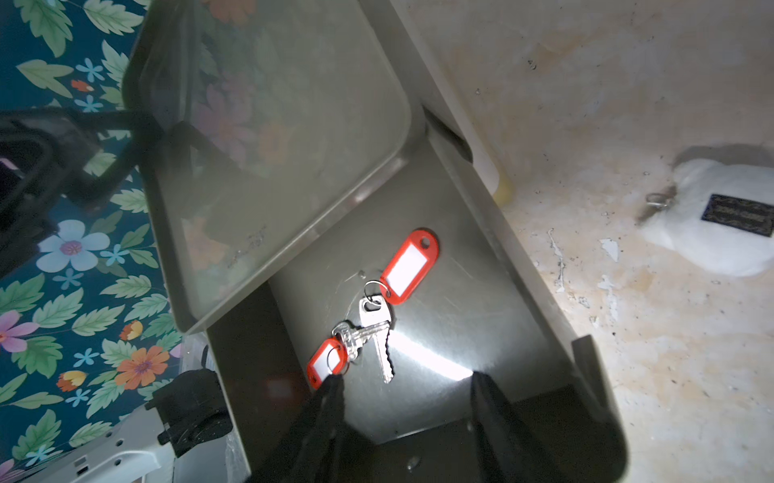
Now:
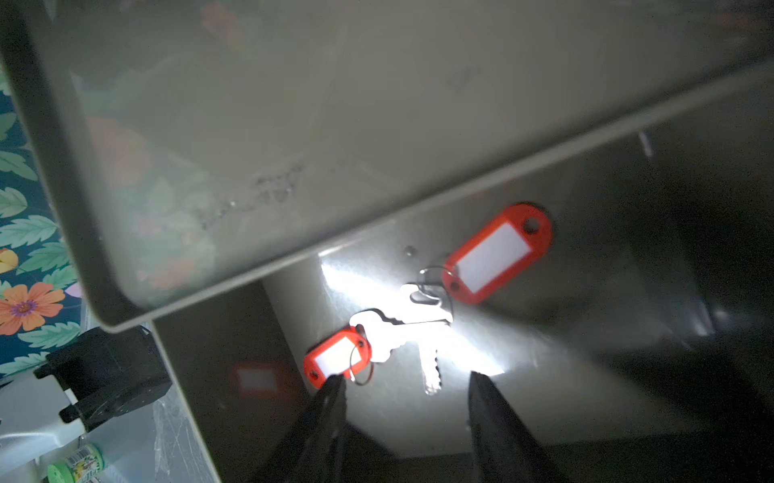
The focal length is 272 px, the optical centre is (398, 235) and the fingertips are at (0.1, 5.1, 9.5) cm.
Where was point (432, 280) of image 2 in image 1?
[375, 292]
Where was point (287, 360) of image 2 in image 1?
[298, 372]
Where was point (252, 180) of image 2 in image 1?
[247, 237]
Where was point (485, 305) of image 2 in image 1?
[408, 305]
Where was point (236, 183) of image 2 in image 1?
[241, 239]
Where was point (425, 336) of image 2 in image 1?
[377, 334]
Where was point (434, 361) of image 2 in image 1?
[386, 354]
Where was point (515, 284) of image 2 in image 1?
[422, 286]
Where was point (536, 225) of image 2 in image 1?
[427, 242]
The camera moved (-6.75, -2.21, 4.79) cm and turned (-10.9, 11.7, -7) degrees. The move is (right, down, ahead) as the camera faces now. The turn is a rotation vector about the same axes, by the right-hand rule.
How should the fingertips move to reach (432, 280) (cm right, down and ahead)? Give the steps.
In image 1: (375, 292)
Lens distortion: small
With the camera's turn undone = (375, 292) rotated by (10.9, -11.7, 7) degrees = (314, 234)
Shift in x = 314 − 432 = -118 px
Pixels from centre = 314 − 398 = -84 px
Depth = (focal length × move right − pixels from centre × move ahead) / shift = (272 × (-6.75) − (-84) × 4.79) / (-118) = (-1836 − (-402.36)) / (-118) = -1433.64 / (-118) = 12.1 cm
Right of the camera = (x − centre x) × depth / focal length = (432 − 398) × 12.1 / 272 = 1.5 cm
Down from the camera = (y − centre y) × depth / focal length = (280 − 235) × 12.1 / 272 = 2.0 cm
From the fingertips = (right, down, depth) − fingertips = (1.5, 2.0, 12.1) − (0.1, 5.1, 9.5) = (1.4, -3.1, 2.6) cm
Would the fingertips close on that exact spot? no
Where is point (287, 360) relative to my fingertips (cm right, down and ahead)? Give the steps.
In image 1: (298, 372)
Lens distortion: small
With the camera's turn undone = (298, 372) rotated by (10.9, -11.7, 7) degrees = (225, 306)
Shift in x = 225 − 287 = -62 px
Pixels from centre = 225 − 398 = -173 px
Depth = (focal length × move right − pixels from centre × move ahead) / shift = (272 × (-6.75) − (-173) × 4.79) / (-62) = (-1836 − (-828.67)) / (-62) = -1007.33 / (-62) = 16.2 cm
Right of the camera ≈ -6.7 cm
Down from the camera ≈ 7.0 cm
From the fingertips = (right, down, depth) − fingertips = (-6.7, 7.0, 16.2) − (0.1, 5.1, 9.5) = (-6.8, 1.9, 6.7) cm
Would the fingertips close on that exact spot? no
